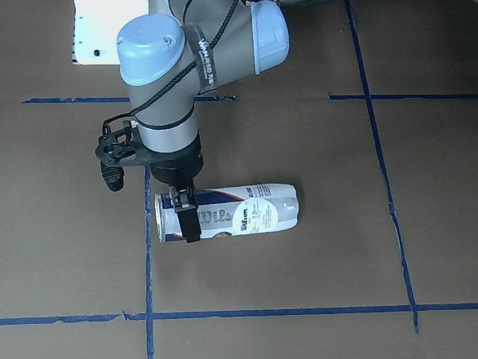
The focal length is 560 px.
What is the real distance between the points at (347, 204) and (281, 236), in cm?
12.8
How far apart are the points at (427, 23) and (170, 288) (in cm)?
75.0
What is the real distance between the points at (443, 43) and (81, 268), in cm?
80.7
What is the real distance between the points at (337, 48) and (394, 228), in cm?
38.0
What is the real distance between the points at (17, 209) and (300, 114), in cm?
51.3
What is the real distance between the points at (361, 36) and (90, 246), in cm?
66.0
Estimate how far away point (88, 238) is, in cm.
88.0
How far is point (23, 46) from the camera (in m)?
1.028
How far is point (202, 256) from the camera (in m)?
0.876
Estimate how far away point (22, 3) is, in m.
1.075
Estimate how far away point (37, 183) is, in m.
0.918
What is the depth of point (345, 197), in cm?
93.0
